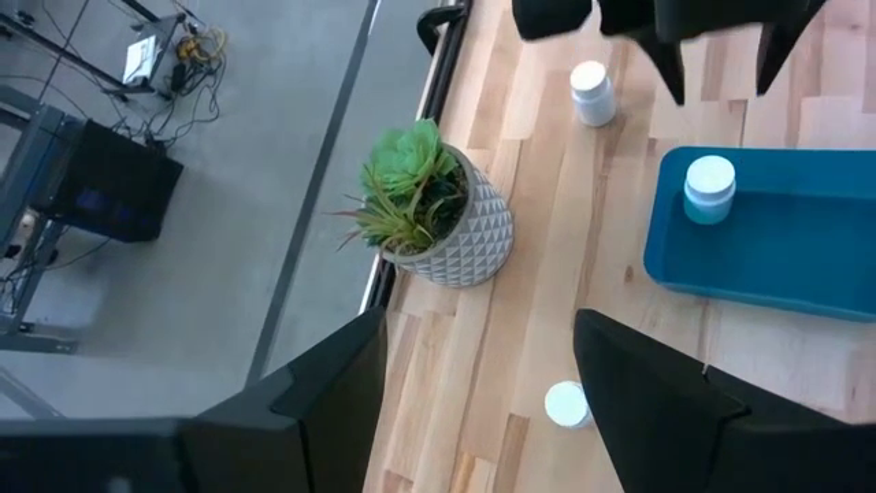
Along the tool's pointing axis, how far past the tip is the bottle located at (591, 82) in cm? approximately 39.3 cm
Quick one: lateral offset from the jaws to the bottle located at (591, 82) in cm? right 14.4 cm
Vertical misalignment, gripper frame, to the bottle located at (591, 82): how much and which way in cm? up 6.3 cm
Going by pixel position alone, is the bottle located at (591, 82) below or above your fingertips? above
